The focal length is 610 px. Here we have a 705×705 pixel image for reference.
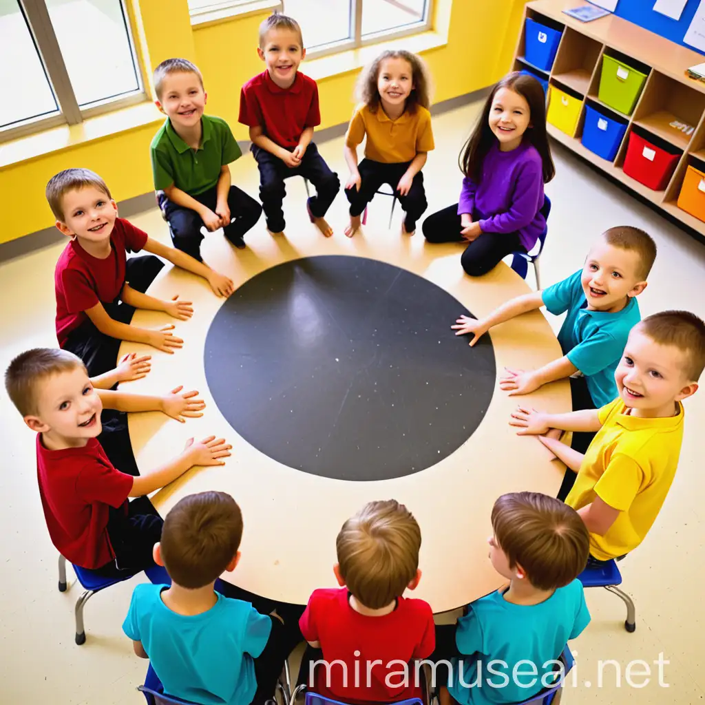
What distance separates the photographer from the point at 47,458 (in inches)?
70.2

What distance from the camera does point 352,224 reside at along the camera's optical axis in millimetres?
3000

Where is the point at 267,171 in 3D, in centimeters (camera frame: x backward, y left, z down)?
(-312, 43, -92)

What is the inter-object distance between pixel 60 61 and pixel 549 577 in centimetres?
356

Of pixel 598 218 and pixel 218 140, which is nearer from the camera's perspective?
pixel 218 140

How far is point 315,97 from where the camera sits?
3178mm

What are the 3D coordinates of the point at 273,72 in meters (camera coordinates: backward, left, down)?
(-2.99, 0.38, -1.36)

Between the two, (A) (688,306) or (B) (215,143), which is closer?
(B) (215,143)

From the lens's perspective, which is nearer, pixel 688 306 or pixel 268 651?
pixel 268 651

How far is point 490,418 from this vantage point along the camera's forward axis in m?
2.23

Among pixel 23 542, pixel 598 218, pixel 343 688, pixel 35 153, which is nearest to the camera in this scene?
pixel 343 688

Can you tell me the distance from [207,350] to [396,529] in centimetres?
118

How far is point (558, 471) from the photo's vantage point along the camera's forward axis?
209 cm

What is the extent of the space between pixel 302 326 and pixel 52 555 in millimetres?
1398

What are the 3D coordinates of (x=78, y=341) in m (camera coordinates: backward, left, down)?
(-2.47, 1.10, -0.04)

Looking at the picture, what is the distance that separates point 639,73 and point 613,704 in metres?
3.48

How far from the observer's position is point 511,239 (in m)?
2.85

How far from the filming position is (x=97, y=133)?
356cm

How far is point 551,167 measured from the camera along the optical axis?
9.52ft

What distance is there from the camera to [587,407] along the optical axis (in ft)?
7.93

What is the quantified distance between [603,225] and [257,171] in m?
2.42

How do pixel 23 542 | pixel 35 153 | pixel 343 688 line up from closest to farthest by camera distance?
pixel 343 688 < pixel 23 542 < pixel 35 153

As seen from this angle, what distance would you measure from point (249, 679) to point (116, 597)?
0.96 m
